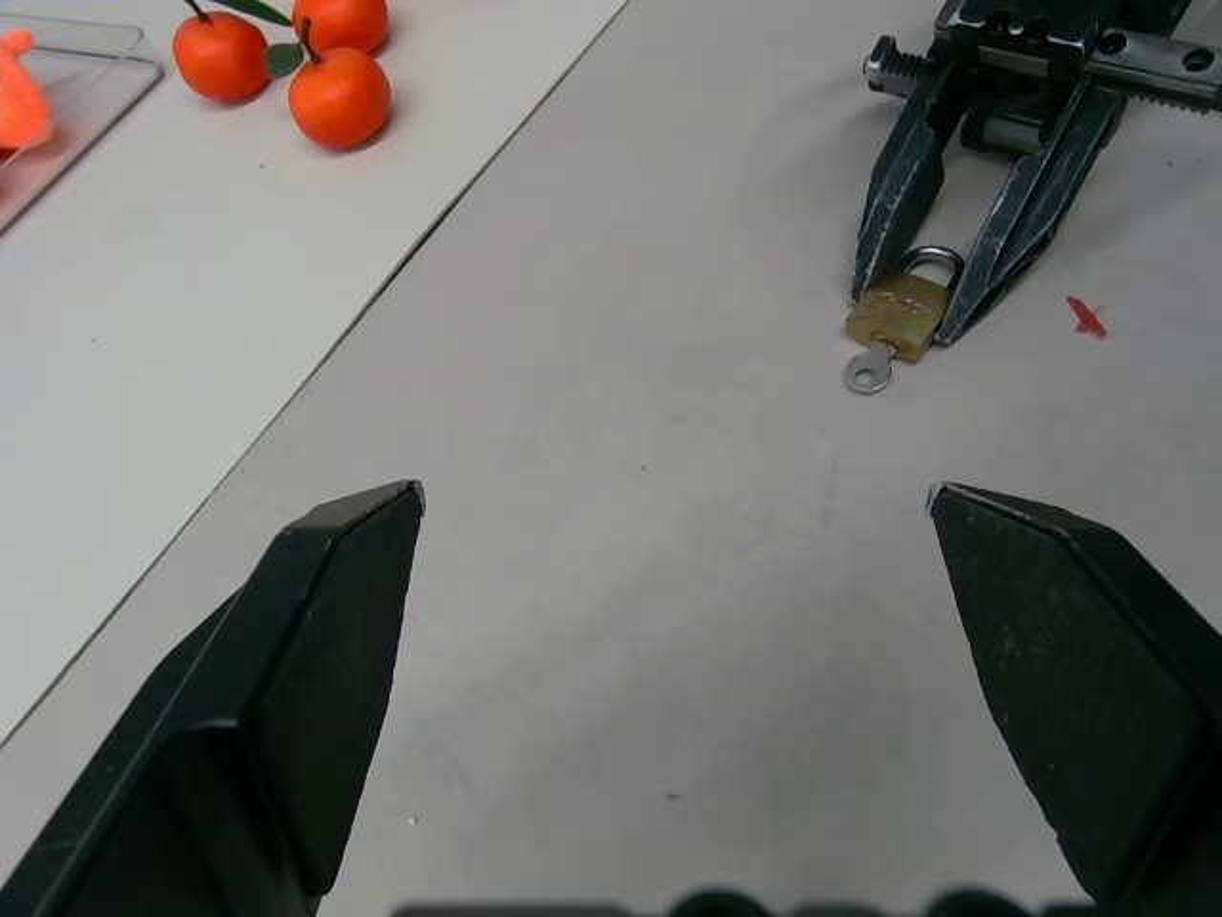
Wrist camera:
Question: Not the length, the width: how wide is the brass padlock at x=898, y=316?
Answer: ~0.9 inches.

